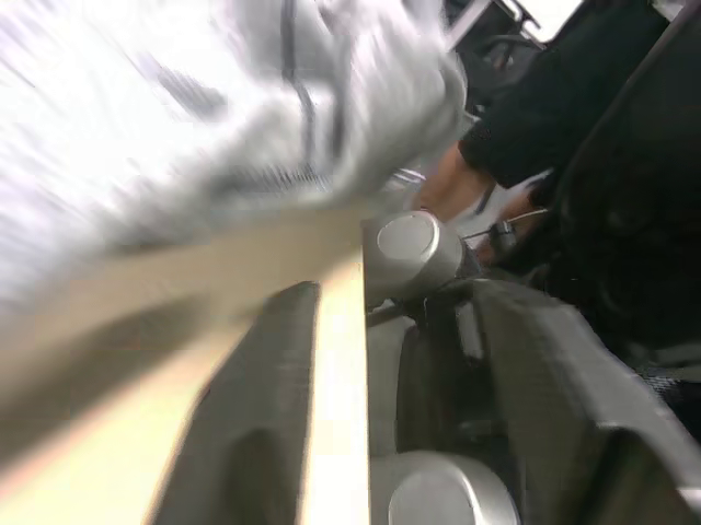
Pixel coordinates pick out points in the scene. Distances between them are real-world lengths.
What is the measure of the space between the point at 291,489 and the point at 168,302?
0.219 feet

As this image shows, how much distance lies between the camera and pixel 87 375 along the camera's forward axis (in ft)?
0.329

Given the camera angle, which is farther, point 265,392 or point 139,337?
point 139,337

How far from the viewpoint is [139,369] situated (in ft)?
0.353

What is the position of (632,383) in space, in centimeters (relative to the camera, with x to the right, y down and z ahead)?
(4.2, 1.8, 6.3)

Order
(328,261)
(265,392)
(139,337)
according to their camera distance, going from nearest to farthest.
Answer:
(265,392), (139,337), (328,261)

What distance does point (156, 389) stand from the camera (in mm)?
108

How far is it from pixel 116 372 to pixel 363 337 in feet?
0.243

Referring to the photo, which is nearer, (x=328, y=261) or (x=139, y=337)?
(x=139, y=337)

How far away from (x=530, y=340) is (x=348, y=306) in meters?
0.084

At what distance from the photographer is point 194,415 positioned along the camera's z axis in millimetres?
65

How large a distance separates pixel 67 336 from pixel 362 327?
0.085 meters

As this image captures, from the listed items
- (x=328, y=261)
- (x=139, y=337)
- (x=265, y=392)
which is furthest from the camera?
(x=328, y=261)

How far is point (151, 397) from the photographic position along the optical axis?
107mm

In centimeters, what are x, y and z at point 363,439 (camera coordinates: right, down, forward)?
(0.4, 5.0, 12.2)

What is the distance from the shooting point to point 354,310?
0.151m

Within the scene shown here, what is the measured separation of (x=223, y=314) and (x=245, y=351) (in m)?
0.053

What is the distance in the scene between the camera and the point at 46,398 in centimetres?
9.6

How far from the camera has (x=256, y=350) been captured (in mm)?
71

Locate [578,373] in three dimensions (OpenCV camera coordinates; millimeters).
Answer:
(34, 17, 65)

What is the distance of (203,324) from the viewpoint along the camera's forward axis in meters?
0.118
